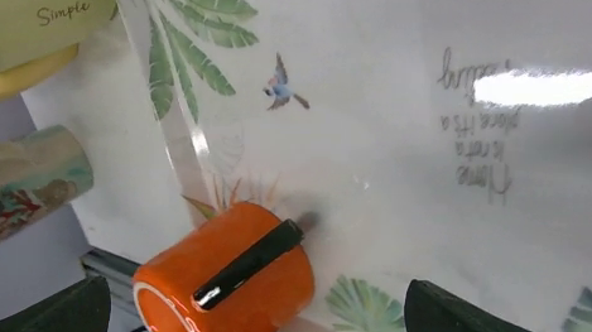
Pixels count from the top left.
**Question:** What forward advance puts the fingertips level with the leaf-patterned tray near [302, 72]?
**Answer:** Around 13.3 centimeters.

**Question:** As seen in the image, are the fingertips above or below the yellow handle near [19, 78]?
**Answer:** Below.

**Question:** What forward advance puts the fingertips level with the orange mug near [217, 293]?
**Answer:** Around 5.8 centimeters.

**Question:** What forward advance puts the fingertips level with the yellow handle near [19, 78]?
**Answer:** Around 22.6 centimeters.

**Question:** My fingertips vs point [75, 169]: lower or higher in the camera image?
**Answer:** Lower.

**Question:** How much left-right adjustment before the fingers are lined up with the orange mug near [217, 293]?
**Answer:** Left 2.3 centimeters.

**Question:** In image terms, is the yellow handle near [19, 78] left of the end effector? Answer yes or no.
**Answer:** Yes.

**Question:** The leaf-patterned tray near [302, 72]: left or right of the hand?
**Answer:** Right.

